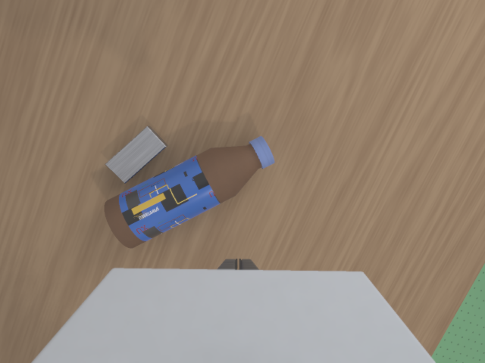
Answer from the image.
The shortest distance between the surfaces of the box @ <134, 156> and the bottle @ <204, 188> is 0.8 cm.
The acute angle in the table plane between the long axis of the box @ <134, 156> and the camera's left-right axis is 41 degrees.
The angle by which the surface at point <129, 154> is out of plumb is 90 degrees.
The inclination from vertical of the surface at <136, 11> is 90 degrees.
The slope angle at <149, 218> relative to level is 6 degrees.
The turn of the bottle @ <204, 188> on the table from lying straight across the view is 26 degrees.
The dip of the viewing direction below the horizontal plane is 77 degrees.
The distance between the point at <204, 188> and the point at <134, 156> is 8.1 cm.
